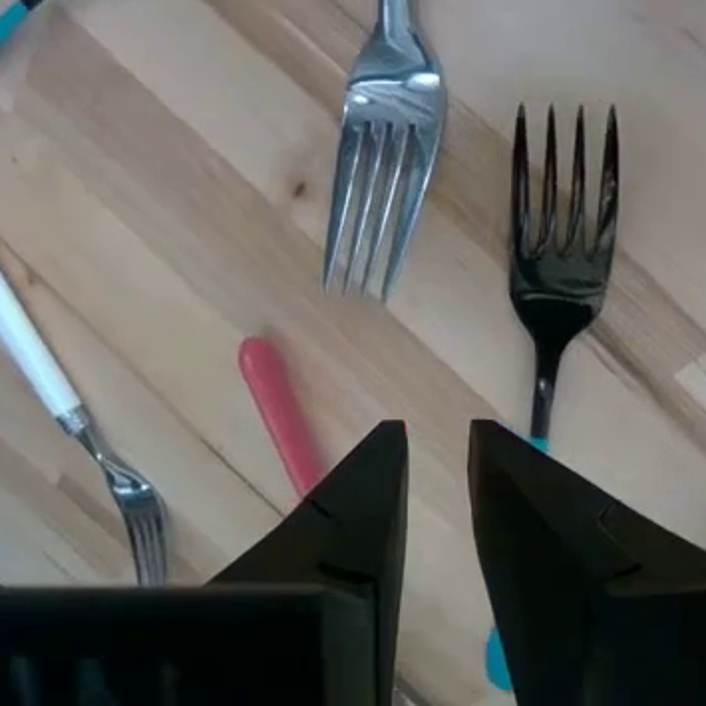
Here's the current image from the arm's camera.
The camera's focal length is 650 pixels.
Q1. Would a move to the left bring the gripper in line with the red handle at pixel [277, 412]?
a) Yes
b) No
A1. a) Yes

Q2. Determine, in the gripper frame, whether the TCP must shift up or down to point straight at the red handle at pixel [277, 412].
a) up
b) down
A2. b) down

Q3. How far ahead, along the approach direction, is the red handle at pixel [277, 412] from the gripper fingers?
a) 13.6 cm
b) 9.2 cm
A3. b) 9.2 cm

